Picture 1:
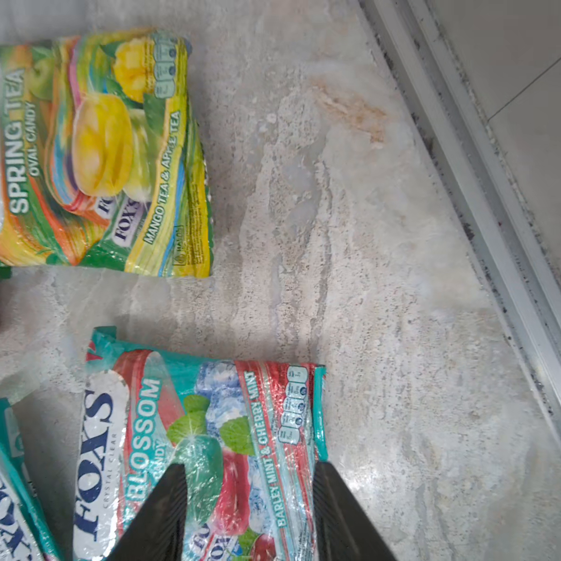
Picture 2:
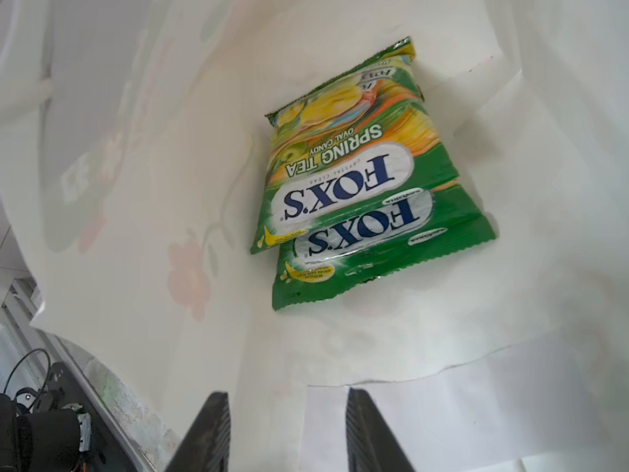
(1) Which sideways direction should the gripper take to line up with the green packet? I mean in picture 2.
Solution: Right.
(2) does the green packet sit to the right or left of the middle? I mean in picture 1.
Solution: Left.
